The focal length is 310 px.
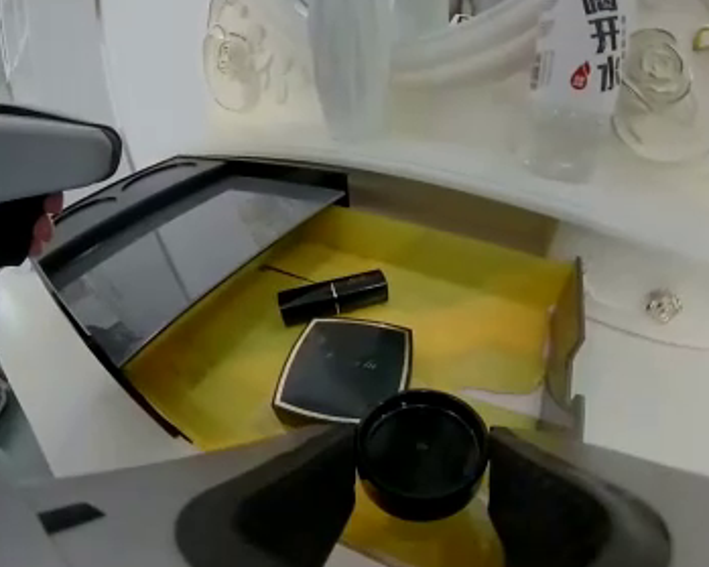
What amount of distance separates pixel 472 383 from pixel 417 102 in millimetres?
275

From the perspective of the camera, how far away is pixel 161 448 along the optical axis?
0.166 m

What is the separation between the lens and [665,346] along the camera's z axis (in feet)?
0.513

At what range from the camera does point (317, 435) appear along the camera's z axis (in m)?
0.090

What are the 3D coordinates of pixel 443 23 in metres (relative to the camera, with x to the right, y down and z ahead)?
(0.089, -0.305, 0.282)

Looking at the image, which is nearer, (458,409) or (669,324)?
(458,409)

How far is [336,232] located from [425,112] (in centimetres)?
16.0

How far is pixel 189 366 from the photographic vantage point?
0.192m

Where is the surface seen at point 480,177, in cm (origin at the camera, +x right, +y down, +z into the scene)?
(8.6, -7.5, 19.4)

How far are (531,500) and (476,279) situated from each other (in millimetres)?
173

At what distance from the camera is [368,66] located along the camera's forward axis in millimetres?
230

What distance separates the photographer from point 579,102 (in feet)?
0.463

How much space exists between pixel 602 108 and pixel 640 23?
11.2cm

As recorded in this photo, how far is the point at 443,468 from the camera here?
0.091 metres

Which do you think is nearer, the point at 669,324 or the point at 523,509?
the point at 523,509

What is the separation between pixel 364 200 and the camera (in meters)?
0.251

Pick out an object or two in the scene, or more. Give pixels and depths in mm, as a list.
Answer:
- round black jar (421,450): 97 mm
- square black compact (344,368): 158 mm
- box (472,285): 222 mm
- black lipstick (334,291): 208 mm

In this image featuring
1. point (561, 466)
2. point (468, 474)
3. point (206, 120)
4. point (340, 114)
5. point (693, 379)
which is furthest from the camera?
point (206, 120)
